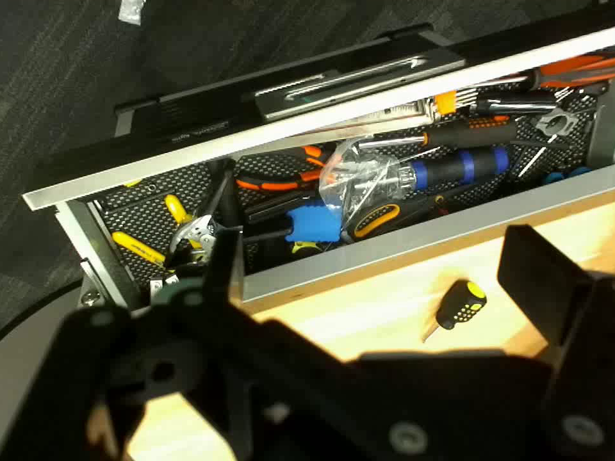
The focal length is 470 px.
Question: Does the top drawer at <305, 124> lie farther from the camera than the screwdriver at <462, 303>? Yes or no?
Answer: no

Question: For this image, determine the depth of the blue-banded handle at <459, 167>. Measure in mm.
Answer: 589

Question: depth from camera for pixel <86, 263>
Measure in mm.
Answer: 482

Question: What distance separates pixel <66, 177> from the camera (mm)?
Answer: 432

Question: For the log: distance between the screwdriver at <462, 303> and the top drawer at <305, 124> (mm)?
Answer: 274

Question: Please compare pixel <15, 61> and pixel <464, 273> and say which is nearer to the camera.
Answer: pixel <464, 273>

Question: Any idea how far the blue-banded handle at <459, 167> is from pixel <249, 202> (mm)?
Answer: 266

